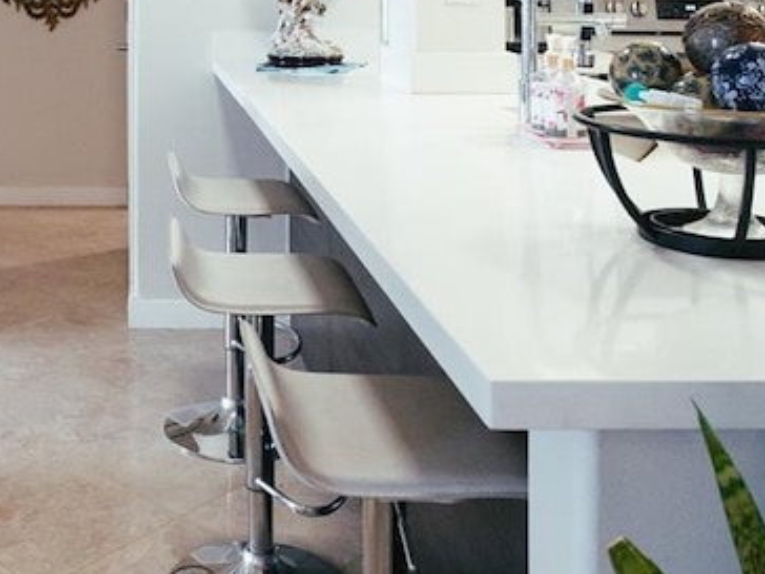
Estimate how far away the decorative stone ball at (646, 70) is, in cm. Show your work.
Edges: (608, 71), (684, 71)
True size ≈ 9.4 cm
Size in pixels = 684 - 608 = 76 px
Focal length ≈ 1200 px
Depth = focal length · true size / size in pixels = 1200 · 9.4 / 76 = 148.4 cm
